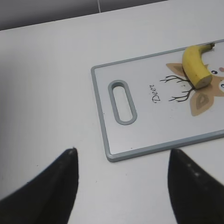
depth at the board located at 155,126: 387 mm.
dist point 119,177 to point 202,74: 230 mm.
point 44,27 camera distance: 595 mm.
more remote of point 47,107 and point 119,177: Point 47,107.
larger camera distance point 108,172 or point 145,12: Point 145,12.
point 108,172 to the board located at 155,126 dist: 109 mm.
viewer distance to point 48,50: 537 mm.
